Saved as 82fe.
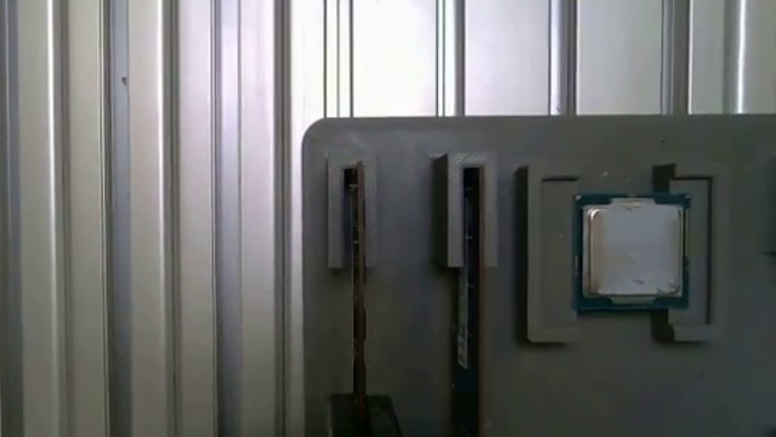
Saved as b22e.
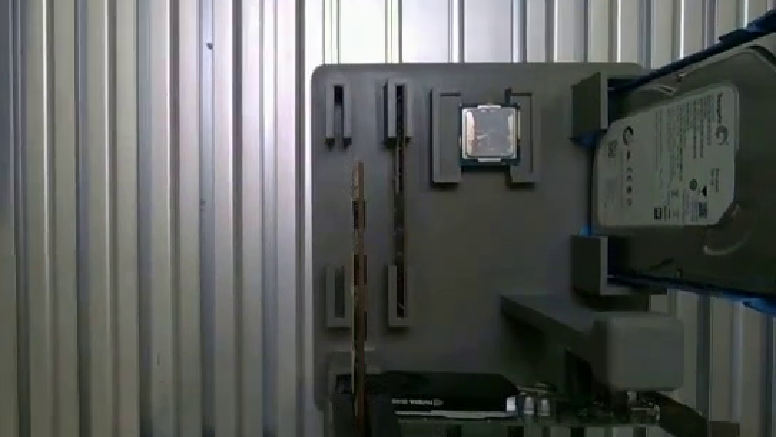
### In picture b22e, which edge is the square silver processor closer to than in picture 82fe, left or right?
left

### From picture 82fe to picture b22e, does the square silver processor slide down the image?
no

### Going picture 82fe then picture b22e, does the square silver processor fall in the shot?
no

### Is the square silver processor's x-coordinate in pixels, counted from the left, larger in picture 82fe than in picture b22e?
yes

